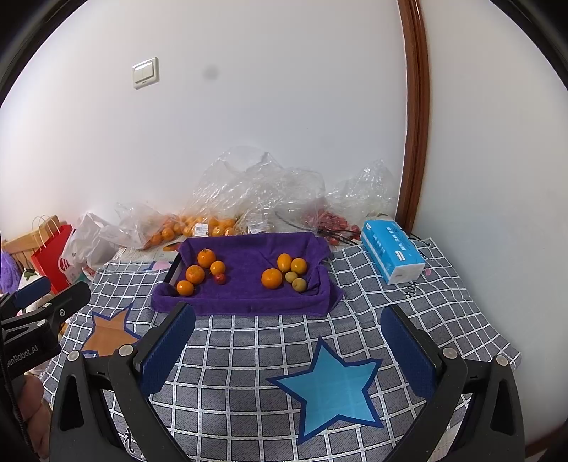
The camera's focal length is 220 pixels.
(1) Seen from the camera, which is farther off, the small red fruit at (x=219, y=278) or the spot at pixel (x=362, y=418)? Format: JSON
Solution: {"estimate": "small red fruit at (x=219, y=278)"}
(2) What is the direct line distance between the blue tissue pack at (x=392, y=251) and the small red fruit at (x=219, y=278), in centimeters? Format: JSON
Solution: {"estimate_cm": 35.3}
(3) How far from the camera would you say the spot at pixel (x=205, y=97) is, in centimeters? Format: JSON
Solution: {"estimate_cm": 46.6}
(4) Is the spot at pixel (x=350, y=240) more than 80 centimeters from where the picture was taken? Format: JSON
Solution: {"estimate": false}
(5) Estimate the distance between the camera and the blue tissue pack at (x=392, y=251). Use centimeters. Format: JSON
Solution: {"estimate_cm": 40.4}
